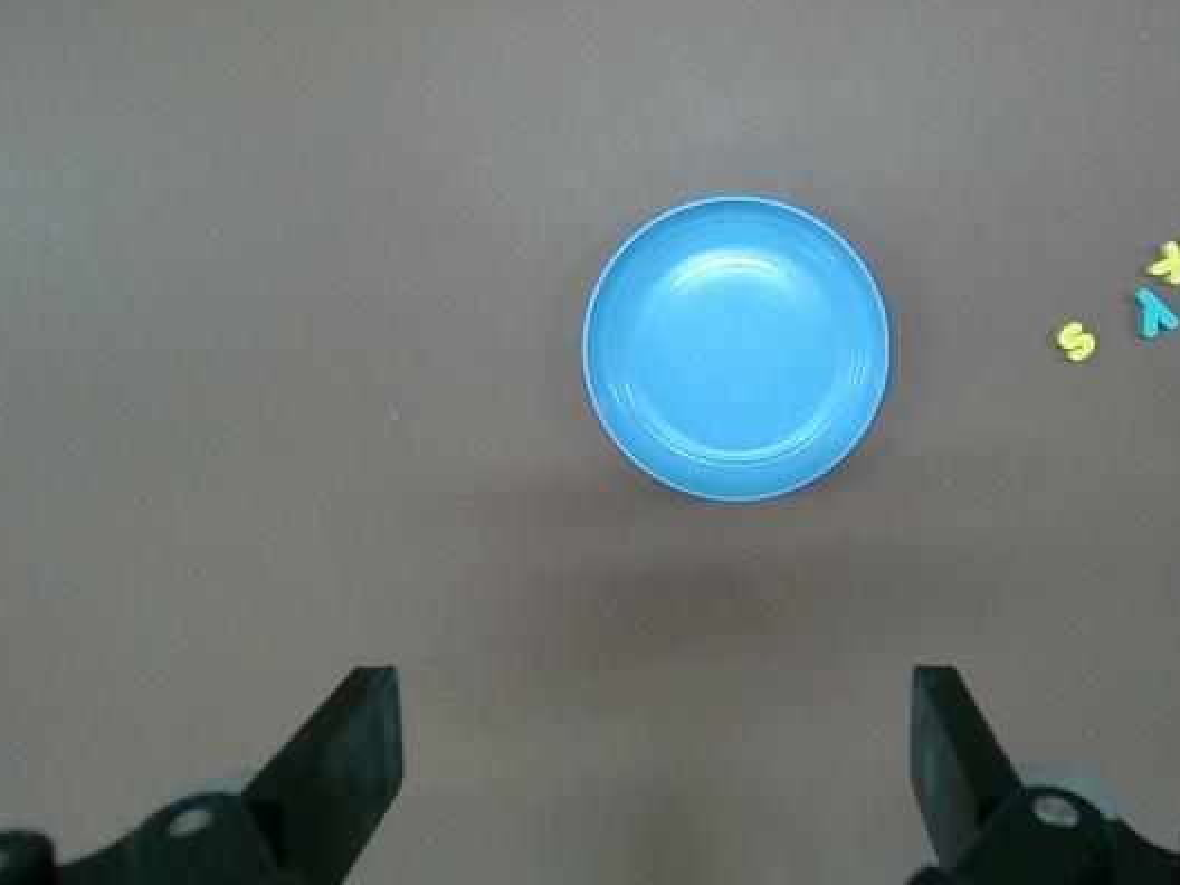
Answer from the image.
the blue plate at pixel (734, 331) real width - 195mm.
